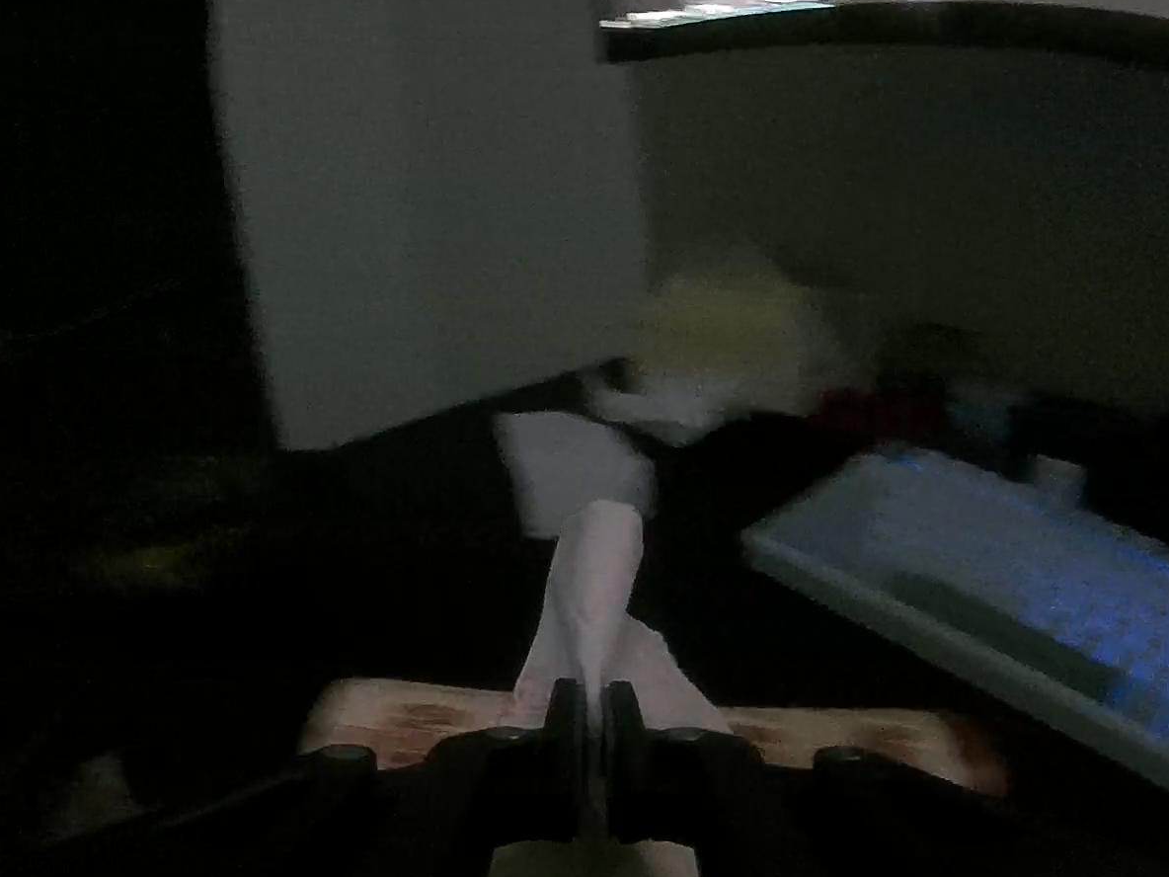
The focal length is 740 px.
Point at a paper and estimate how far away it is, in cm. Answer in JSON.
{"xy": [567, 461], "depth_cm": 43.2}
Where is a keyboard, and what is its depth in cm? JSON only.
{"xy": [1164, 662], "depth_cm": 24.0}
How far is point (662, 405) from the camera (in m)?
0.537
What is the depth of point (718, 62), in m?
0.589
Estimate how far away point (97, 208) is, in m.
0.953
